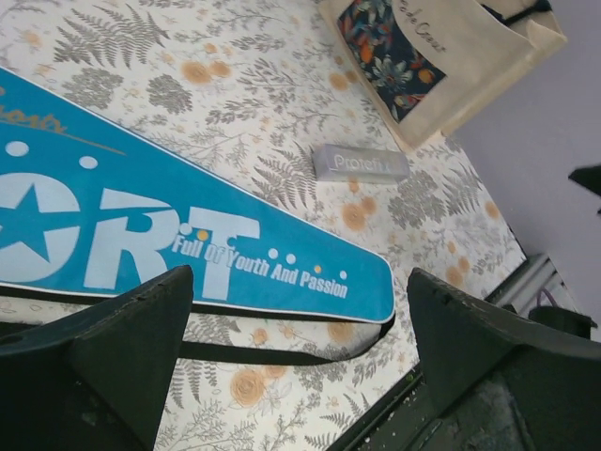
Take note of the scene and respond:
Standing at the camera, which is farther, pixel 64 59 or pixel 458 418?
pixel 64 59

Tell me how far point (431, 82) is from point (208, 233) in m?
0.430

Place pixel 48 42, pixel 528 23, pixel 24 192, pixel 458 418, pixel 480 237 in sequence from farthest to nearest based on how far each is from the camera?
pixel 480 237
pixel 528 23
pixel 48 42
pixel 24 192
pixel 458 418

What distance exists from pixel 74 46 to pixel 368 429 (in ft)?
1.991

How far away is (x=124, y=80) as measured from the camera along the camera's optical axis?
0.465m

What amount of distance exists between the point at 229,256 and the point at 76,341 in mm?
346

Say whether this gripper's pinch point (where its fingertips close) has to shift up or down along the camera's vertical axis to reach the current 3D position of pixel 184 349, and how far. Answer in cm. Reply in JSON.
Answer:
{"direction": "down", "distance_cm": 11.1}

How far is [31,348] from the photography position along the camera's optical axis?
0.066 m

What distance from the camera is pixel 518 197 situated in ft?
2.585

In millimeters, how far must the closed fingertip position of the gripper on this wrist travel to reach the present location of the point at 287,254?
301

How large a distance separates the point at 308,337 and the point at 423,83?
438mm

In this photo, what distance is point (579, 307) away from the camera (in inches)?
30.76

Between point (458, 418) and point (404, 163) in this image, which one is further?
point (404, 163)

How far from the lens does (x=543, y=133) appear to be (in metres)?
0.708

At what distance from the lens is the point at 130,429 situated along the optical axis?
9.6 cm

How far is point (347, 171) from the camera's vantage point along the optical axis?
548 mm

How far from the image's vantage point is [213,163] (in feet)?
1.596

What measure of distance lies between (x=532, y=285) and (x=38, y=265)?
0.813 meters

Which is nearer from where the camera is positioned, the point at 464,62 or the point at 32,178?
the point at 32,178

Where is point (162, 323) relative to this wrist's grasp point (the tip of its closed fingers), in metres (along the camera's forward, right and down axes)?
(-0.032, -0.043, 0.011)

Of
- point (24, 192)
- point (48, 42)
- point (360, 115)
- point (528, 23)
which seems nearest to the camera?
point (24, 192)

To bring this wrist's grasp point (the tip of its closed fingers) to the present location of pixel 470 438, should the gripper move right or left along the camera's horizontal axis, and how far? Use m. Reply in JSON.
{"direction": "right", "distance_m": 0.045}

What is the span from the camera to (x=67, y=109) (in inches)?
15.51

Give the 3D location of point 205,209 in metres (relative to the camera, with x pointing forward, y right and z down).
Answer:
(0.416, -0.110, -0.022)

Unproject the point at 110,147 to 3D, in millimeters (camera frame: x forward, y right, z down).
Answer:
(396, -208, -88)

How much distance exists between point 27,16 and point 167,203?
0.292 m

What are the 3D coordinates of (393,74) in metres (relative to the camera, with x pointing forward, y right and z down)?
(0.614, 0.155, -0.260)
